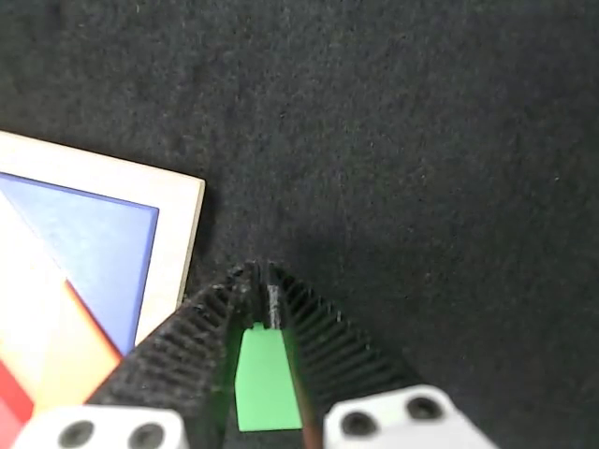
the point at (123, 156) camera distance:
129 mm.
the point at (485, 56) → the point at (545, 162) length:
37 mm.
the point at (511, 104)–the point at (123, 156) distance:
119 mm.
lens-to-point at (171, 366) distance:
87 mm.
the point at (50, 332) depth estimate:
132 mm.
